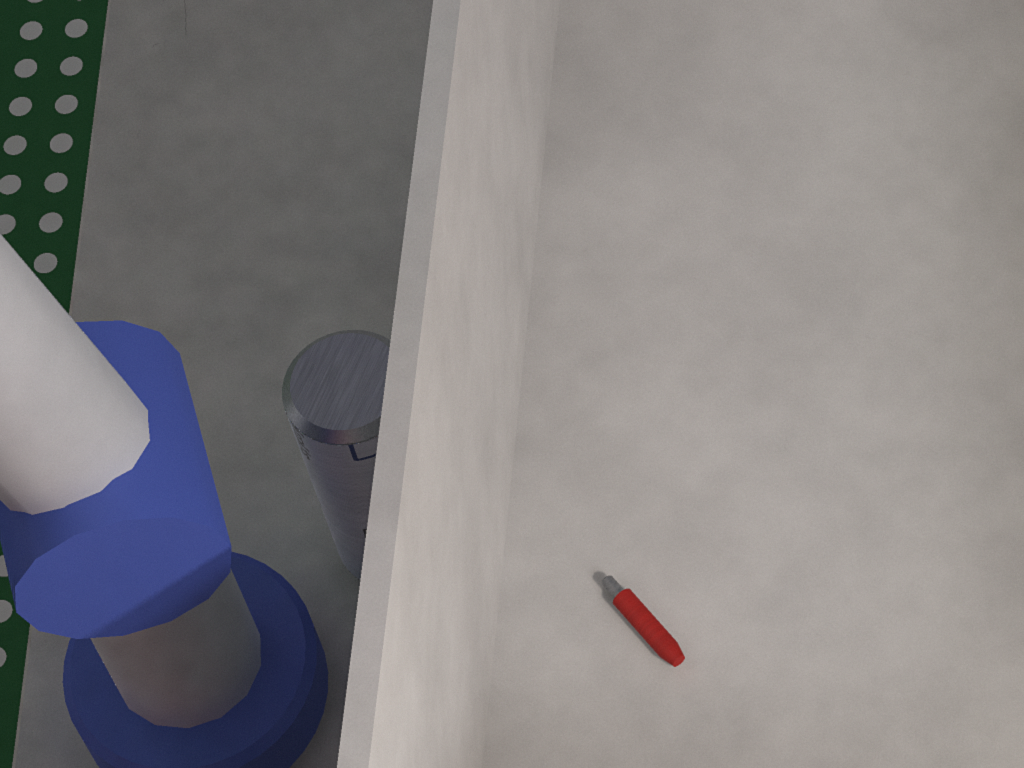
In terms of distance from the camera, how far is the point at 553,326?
1.455 meters

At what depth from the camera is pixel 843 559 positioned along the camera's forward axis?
1.377 metres

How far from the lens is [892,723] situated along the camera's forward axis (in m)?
1.335

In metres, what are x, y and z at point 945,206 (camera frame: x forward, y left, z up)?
(1.460, -0.194, 0.079)

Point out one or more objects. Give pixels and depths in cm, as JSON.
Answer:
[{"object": "plug", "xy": [644, 622], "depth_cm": 136.3}]

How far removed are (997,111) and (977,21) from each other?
52 mm

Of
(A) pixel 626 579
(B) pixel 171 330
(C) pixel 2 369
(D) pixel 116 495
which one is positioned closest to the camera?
(C) pixel 2 369

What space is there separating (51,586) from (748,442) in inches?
13.82

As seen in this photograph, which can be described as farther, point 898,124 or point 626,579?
point 898,124

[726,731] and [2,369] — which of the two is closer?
[2,369]

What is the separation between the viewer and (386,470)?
46.28 inches

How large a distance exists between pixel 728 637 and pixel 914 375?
0.148 meters

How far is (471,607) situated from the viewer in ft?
4.329

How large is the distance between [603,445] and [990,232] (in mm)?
199

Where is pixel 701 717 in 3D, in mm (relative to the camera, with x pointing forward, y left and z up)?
(1348, -78, -138)

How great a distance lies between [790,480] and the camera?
55.09 inches

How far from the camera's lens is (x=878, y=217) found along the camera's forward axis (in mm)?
1462

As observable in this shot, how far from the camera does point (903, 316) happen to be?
4.704 feet
